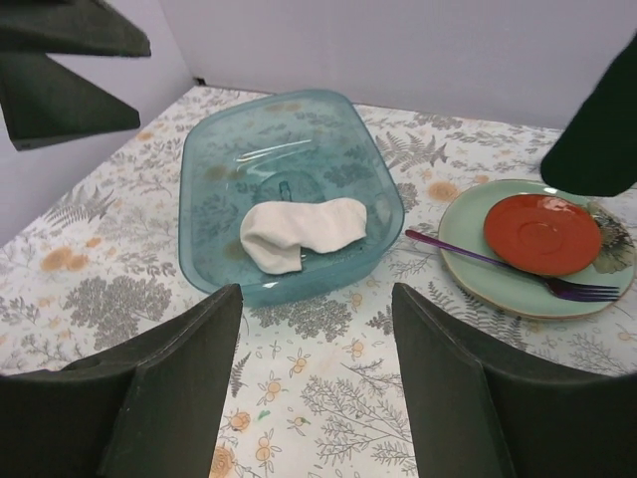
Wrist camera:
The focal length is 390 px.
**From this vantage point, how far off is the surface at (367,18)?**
61.9 centimetres

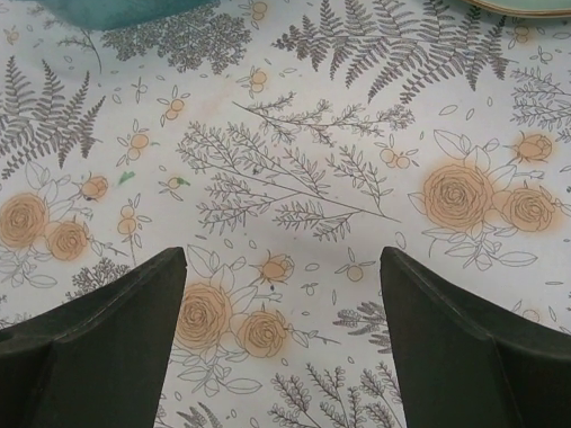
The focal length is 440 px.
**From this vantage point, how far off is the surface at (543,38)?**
28.3 centimetres

